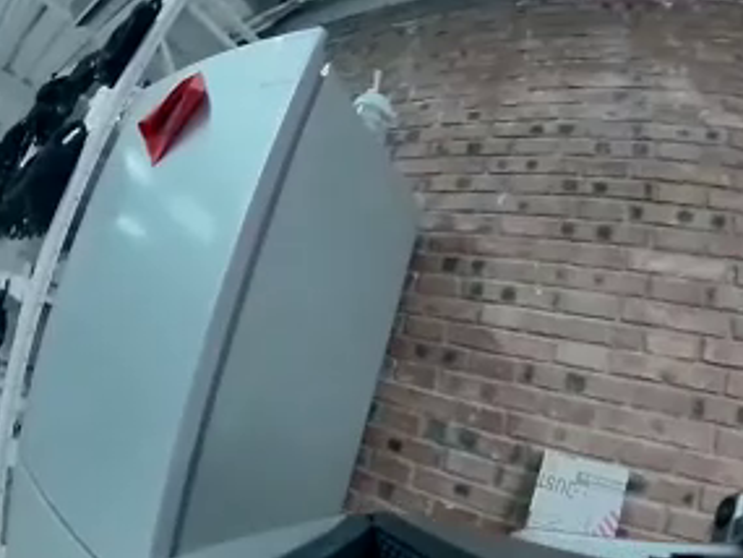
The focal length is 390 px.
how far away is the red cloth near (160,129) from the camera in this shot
Looks like 61.8 cm.
